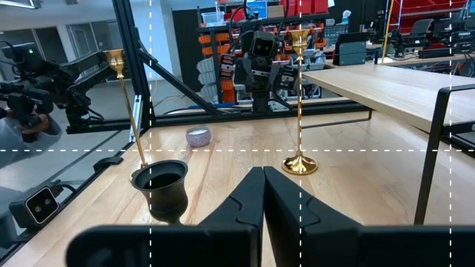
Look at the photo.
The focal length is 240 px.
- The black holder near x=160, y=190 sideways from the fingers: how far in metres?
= 0.052 left
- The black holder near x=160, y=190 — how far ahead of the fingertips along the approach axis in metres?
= 0.013
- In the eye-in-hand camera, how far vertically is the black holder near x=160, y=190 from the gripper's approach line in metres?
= 0.017 down
